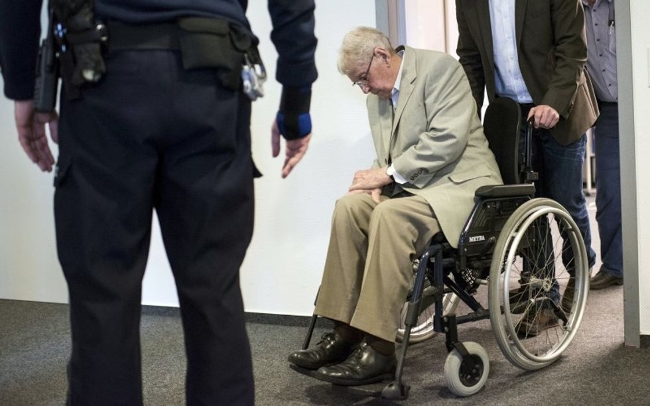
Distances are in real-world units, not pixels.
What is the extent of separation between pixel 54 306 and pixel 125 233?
291 centimetres

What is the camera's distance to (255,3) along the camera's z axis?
3045 millimetres

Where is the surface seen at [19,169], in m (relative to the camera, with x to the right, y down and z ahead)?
(-1.49, -0.16, 3.77)

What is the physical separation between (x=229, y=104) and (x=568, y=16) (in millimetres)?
1771

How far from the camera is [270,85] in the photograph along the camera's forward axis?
9.91 feet

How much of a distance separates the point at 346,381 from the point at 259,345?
828 mm

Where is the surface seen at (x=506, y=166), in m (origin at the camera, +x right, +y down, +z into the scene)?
(0.55, -0.11, 2.35)

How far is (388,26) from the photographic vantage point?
2832 mm

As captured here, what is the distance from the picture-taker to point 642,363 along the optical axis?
231cm

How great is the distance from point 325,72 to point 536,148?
825 mm

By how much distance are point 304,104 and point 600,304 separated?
2313mm

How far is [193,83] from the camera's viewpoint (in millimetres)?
1013

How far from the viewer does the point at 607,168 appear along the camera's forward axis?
11.3 ft

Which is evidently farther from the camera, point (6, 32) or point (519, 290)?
point (519, 290)

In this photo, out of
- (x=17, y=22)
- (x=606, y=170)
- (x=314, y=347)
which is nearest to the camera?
(x=17, y=22)

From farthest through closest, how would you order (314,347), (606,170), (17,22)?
(606,170)
(314,347)
(17,22)

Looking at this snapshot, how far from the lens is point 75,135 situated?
3.27 feet

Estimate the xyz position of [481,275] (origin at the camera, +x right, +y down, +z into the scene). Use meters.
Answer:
(0.45, 0.21, 2.24)

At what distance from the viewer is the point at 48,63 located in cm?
104

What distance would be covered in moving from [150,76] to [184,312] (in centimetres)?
33

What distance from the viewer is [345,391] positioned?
2.10m

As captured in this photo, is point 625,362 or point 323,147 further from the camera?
point 323,147

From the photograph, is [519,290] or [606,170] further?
[606,170]
